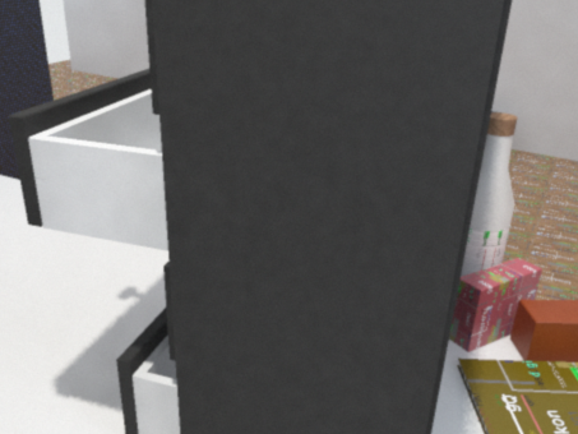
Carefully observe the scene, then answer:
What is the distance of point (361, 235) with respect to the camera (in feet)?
1.116

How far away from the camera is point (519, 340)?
63.5 centimetres

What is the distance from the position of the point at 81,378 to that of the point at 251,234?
31.4 cm

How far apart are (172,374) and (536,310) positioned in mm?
374

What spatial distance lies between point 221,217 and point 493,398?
34.4cm

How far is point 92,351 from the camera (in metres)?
0.610

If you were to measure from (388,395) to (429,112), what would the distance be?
0.593ft

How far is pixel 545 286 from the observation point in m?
2.113

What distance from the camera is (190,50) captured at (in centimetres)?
32.9

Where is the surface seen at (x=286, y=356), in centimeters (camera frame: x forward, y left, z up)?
(39.0, 0.2, -9.2)

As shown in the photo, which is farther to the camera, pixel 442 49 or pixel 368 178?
pixel 368 178

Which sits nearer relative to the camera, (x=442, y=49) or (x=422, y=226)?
(x=442, y=49)

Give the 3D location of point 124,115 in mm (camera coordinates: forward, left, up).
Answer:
(500, 139, 85)

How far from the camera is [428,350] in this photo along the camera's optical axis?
0.355 metres

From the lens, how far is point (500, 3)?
0.906 feet

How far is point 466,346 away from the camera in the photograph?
0.635m
